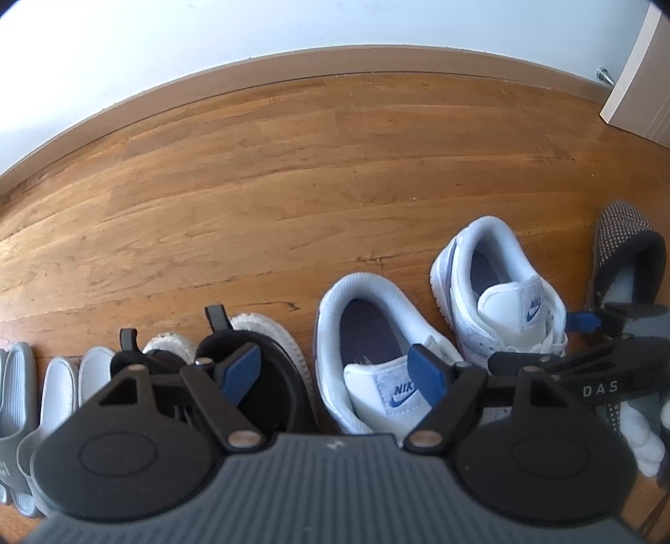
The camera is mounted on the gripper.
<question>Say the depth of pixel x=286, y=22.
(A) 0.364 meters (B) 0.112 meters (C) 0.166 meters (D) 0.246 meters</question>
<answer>A</answer>
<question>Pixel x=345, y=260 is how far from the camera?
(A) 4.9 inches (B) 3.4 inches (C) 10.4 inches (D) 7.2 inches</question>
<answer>C</answer>
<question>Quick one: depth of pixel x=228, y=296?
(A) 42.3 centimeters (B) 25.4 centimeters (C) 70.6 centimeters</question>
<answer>B</answer>
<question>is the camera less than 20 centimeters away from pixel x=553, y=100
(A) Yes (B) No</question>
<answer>B</answer>
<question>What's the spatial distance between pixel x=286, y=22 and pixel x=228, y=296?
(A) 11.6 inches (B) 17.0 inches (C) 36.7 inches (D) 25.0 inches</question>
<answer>B</answer>
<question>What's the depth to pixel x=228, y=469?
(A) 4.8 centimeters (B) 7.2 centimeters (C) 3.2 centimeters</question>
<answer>A</answer>
